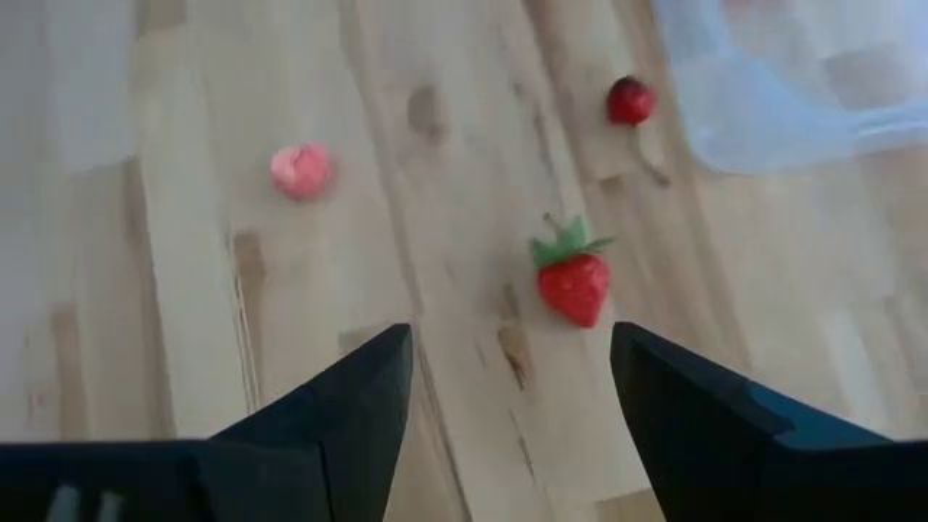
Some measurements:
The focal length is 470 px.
Q: How do I get the strawberry at <572, 268> to the location of the red cherry at <632, 99>? Answer in camera directions: left/right, up/down, forward/back. Roughly is fine.
A: right 3 cm / up 8 cm / forward 1 cm
Q: Does the red cherry have a width below 5 cm? Return a boolean.
A: true
